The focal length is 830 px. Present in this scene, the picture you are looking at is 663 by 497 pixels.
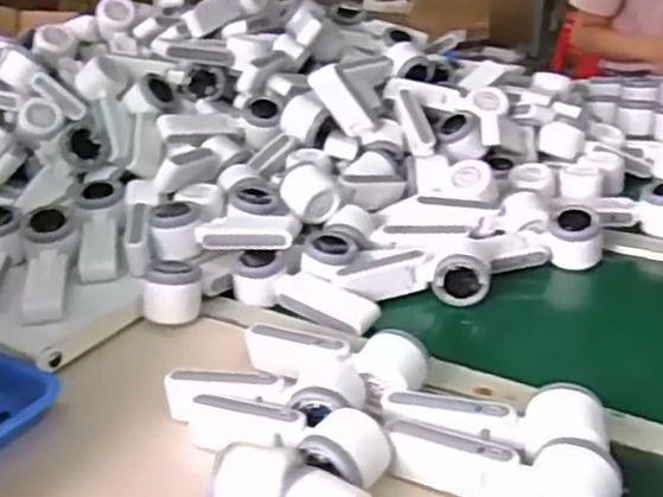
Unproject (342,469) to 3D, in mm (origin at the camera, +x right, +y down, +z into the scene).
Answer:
(7, 155, 601)

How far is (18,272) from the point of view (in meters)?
0.873

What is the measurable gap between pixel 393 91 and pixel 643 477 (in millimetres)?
644

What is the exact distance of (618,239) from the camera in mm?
991

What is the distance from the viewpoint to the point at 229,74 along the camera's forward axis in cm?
116.7

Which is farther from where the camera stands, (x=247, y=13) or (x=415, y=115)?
(x=247, y=13)

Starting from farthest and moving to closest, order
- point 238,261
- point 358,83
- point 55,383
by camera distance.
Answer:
point 358,83
point 238,261
point 55,383

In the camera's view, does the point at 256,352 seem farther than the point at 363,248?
No

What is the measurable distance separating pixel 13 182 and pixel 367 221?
0.439 metres

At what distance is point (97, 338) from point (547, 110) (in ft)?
2.190

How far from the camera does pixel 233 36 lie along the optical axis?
1161 millimetres

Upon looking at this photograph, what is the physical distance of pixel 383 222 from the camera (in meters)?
0.991

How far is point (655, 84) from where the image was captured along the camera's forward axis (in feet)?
4.891

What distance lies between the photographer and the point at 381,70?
1.163 meters

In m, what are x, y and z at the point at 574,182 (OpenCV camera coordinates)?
(0.311, -0.087, 1.068)

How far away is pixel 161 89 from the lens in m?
1.099

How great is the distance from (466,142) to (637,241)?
0.805ft

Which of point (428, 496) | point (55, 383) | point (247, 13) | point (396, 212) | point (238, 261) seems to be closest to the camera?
point (428, 496)

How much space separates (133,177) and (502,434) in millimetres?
591

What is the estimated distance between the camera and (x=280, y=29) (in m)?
1.293

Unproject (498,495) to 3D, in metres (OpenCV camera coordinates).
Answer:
(0.117, 0.172, 0.598)

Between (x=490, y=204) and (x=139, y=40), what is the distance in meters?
0.591

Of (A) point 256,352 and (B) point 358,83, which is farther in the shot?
(B) point 358,83
